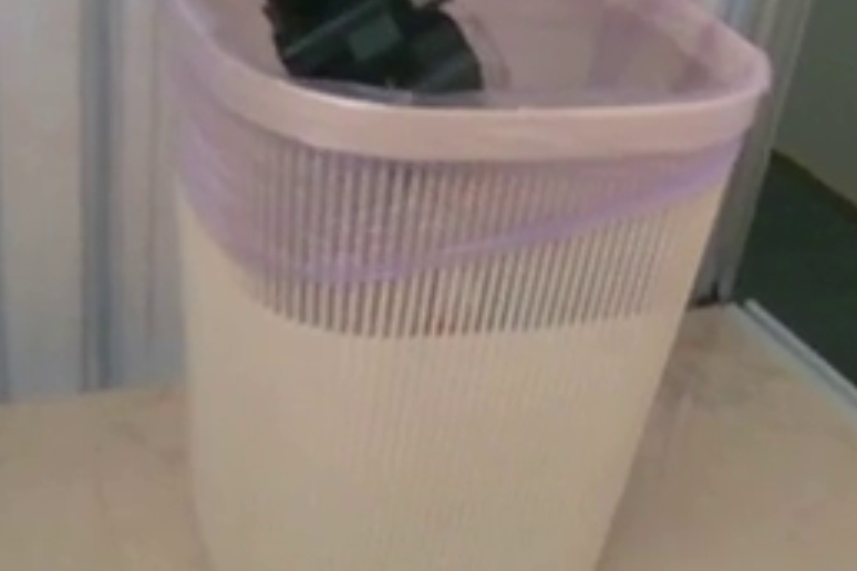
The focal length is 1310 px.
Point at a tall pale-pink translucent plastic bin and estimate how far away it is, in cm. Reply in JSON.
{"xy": [440, 293], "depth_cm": 51.3}
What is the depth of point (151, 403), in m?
0.804
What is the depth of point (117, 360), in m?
0.880
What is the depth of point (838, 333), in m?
2.654
